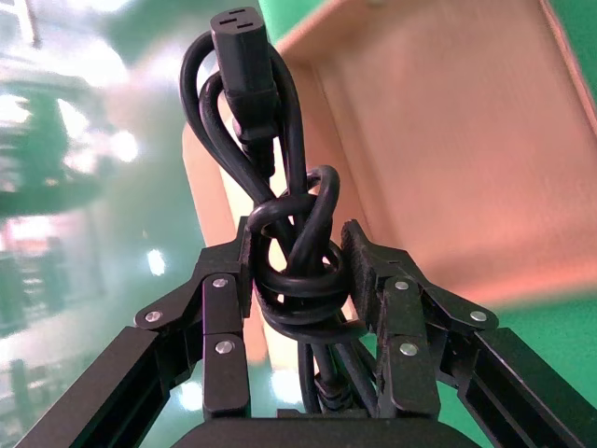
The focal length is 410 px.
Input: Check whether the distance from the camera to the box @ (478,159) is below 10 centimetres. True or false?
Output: False
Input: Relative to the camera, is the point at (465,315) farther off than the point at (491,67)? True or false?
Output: False
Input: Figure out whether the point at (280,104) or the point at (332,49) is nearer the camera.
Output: I'd say the point at (280,104).
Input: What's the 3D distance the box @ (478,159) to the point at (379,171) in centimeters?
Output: I'd say 7.8 centimetres.
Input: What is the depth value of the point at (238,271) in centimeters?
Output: Estimated at 13.0 centimetres.
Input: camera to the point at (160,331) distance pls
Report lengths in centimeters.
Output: 10.4 centimetres.
